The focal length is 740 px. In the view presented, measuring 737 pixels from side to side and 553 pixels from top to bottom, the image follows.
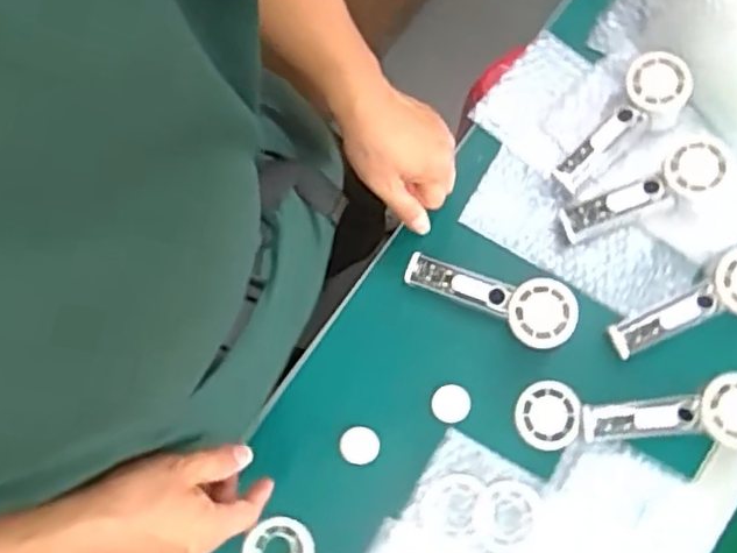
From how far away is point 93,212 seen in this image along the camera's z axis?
0.296m

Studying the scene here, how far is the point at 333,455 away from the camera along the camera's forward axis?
677 millimetres

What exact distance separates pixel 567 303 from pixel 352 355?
0.659 ft

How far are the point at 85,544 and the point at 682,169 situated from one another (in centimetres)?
52.6

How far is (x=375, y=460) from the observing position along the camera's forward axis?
0.670m

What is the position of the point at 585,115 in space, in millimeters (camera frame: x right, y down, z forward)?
(210, -155, 689)

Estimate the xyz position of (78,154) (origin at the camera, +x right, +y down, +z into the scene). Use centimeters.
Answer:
(-10.4, -4.5, 27.8)

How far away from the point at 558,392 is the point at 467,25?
1.195m

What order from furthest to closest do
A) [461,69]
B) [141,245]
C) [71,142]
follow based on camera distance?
[461,69]
[141,245]
[71,142]

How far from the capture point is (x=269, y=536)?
0.677 meters

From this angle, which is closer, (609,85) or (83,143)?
(83,143)

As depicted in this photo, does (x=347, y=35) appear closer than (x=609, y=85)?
Yes

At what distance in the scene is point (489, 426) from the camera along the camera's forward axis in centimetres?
66.4

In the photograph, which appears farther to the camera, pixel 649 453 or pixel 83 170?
pixel 649 453

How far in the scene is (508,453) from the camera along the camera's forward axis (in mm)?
656

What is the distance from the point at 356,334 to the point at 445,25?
1165 millimetres

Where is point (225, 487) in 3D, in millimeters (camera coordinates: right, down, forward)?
(-107, 159, 596)

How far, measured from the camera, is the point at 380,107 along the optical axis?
0.553m

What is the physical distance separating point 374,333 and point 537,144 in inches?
9.28

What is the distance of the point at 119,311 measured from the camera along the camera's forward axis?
0.335 m

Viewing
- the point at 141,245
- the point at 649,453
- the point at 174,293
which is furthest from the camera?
the point at 649,453

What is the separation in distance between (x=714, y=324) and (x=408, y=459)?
30.0 centimetres

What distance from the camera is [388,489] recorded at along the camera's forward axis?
2.188 feet
